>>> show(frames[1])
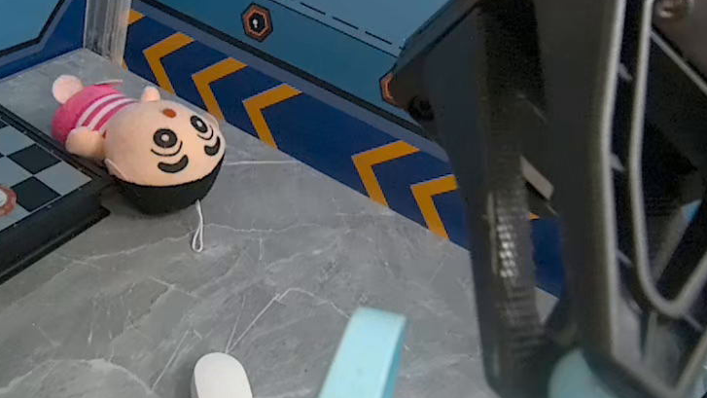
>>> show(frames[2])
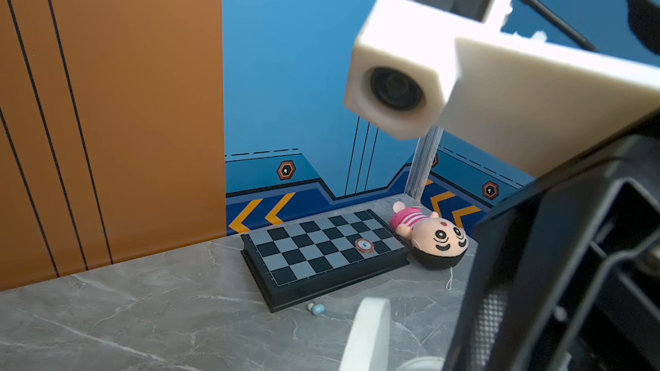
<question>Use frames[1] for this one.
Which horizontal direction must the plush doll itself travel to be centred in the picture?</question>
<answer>Right.</answer>
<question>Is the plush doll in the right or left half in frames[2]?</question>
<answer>Right.</answer>
